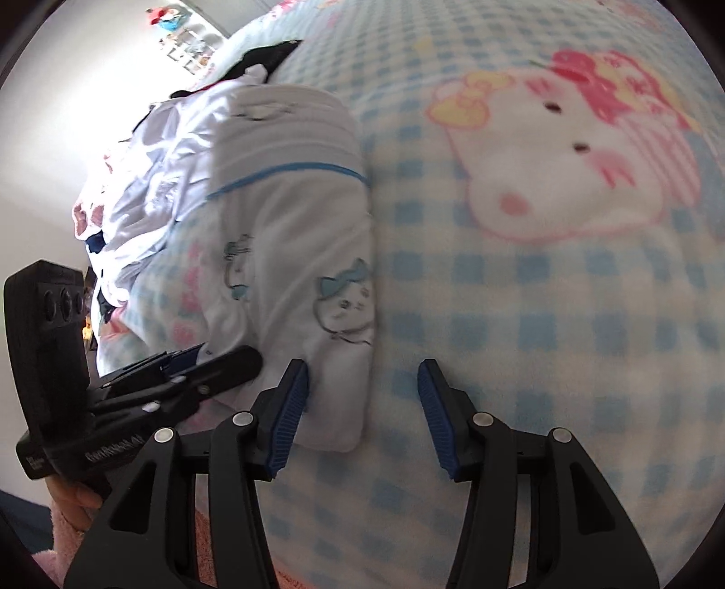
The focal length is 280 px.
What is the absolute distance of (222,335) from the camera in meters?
0.139

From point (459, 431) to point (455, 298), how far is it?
0.061 metres

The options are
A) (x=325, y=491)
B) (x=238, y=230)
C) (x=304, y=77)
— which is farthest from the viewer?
(x=304, y=77)

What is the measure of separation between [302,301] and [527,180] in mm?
128

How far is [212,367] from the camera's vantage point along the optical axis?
12.2cm

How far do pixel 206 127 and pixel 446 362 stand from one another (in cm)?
36.4

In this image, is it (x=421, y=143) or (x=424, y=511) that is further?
(x=421, y=143)

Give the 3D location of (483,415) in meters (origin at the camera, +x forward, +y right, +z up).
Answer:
(0.079, 0.040, -0.039)

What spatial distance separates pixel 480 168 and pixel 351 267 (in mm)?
89

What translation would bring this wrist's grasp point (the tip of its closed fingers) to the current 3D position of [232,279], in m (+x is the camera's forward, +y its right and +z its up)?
(0.008, -0.069, 0.045)

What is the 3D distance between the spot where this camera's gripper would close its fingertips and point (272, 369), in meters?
0.045

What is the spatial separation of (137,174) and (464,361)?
46.6 cm

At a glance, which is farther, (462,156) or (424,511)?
(462,156)

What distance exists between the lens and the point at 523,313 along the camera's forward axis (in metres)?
0.100

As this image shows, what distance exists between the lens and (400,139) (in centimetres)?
16.1

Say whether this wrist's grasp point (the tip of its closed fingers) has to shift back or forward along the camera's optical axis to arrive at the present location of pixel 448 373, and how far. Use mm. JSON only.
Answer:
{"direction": "back", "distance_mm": 21}

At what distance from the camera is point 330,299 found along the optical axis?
4.83 inches

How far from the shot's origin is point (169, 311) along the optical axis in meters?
0.202

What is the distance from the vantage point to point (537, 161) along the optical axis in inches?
4.58

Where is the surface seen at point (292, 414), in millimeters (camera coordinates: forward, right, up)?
(91, -24, -42)

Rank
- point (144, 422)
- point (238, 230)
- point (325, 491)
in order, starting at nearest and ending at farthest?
point (144, 422), point (325, 491), point (238, 230)

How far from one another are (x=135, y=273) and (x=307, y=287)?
0.287 metres

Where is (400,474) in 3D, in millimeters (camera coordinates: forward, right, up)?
(102, 17, -77)

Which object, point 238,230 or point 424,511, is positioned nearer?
point 424,511

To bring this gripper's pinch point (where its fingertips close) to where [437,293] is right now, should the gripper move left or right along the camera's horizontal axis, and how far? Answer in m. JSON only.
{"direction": "right", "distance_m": 0.033}

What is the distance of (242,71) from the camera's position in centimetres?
39.0

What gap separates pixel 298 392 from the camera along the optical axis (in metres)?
0.100
